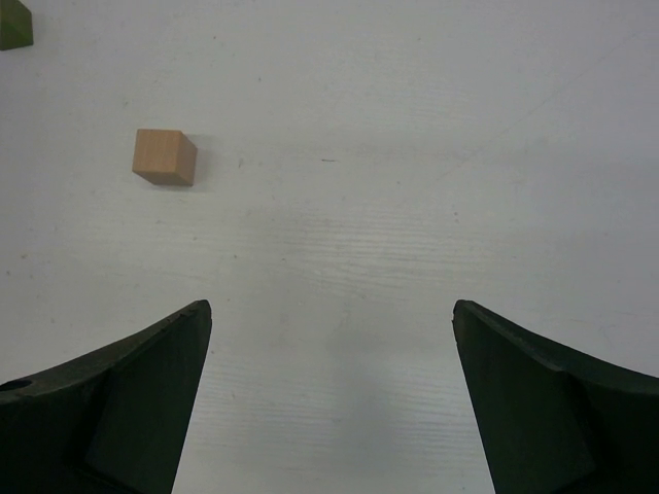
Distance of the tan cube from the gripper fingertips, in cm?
17.8 cm

